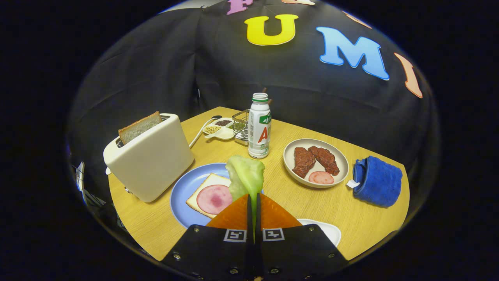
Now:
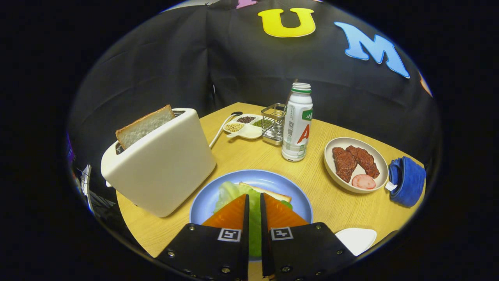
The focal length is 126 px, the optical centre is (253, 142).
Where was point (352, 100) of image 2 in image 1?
[323, 104]
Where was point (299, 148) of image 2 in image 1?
[260, 147]
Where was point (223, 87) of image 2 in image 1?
[207, 91]
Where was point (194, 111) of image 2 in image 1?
[176, 116]
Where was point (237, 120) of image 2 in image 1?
[216, 123]
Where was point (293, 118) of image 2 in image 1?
[252, 122]
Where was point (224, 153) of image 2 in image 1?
[201, 151]
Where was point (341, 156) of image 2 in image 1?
[300, 154]
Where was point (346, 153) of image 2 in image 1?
[306, 152]
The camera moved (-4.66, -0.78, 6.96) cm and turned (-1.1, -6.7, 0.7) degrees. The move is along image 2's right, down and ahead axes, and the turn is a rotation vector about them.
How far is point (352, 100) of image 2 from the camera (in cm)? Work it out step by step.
In image 1: (323, 104)
Lens distortion: too large to triangulate
Depth ~ 37.6 cm
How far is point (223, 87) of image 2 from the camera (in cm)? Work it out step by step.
In image 1: (207, 91)
Lens distortion: too large to triangulate
Depth ~ 75.7 cm
